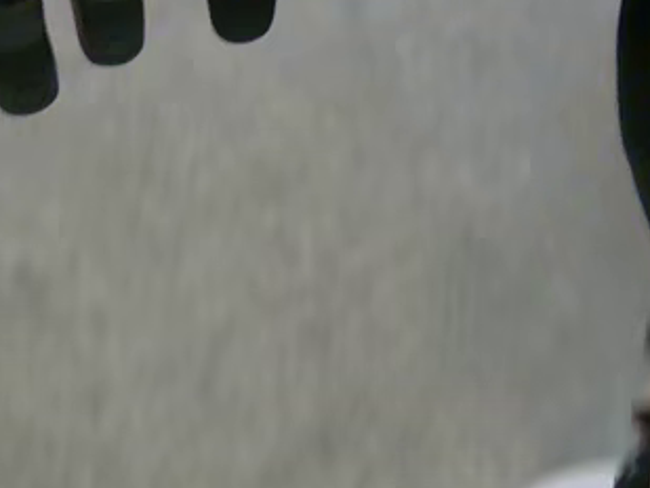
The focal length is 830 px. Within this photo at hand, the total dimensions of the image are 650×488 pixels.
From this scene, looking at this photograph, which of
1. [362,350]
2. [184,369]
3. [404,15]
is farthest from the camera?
[404,15]

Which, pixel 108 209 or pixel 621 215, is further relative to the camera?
pixel 621 215

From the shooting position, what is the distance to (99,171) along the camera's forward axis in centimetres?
71.2

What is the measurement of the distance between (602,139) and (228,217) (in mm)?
647

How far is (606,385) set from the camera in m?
1.03

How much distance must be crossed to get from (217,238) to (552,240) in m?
0.48

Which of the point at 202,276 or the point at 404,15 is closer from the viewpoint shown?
the point at 202,276

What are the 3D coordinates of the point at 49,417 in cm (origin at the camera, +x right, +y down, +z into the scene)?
(-21.2, 13.3, 61.1)

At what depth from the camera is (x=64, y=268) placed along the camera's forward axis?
66.1 centimetres

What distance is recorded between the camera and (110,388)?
0.65m

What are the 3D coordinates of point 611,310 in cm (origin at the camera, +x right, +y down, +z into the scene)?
(36.5, 8.7, 108.5)

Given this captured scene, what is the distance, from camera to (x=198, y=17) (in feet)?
2.75

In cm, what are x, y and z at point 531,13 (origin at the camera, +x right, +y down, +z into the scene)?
(27.8, -30.9, 119.2)

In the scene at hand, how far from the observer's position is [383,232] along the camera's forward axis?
89.0 cm

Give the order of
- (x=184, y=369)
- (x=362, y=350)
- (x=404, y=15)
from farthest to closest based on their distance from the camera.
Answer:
1. (x=404, y=15)
2. (x=362, y=350)
3. (x=184, y=369)

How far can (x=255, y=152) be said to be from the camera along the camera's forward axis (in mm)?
822

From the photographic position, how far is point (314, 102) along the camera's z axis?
0.89 metres

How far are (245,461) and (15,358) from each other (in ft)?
0.70

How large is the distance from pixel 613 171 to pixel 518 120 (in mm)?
187

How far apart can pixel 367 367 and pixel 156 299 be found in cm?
23.0

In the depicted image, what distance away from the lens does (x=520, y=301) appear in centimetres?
98.6

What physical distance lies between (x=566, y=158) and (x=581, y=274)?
0.16m

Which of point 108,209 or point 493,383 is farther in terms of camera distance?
point 493,383
